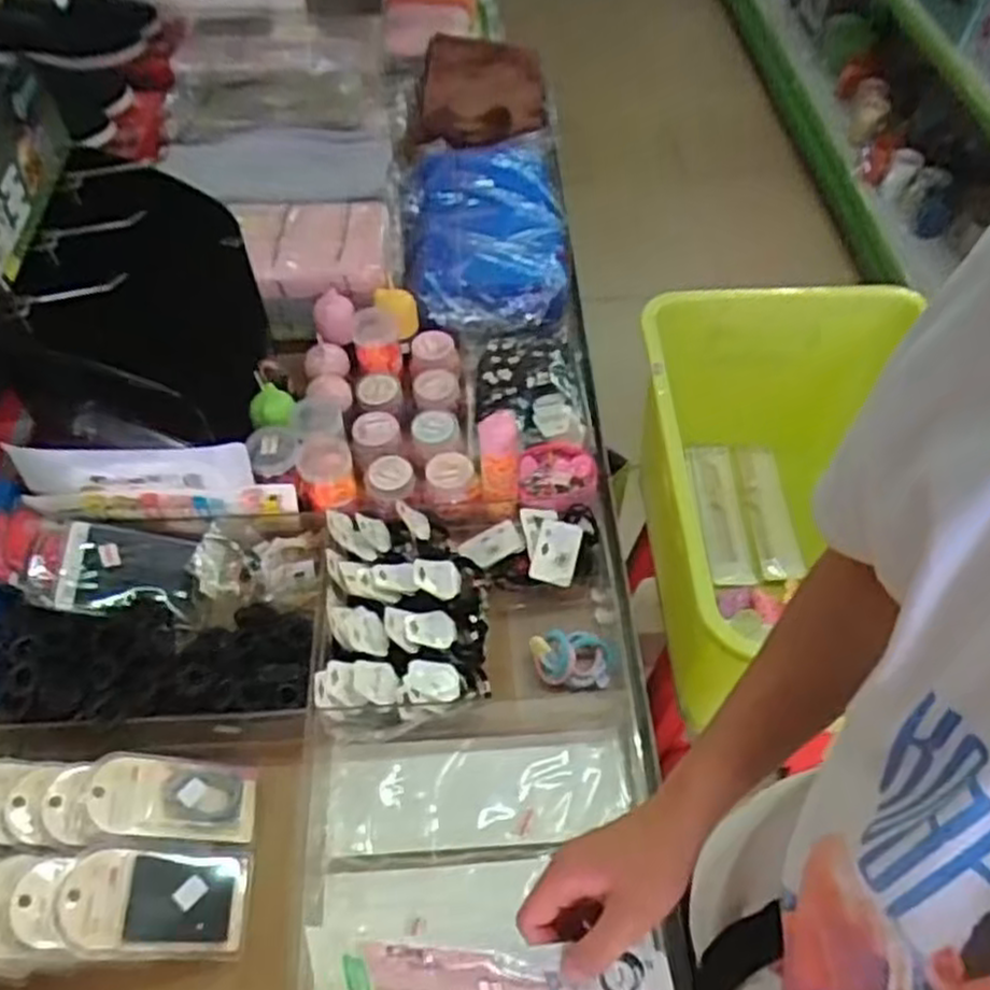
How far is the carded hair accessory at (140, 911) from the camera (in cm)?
65.1
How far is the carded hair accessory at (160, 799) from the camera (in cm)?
70.1
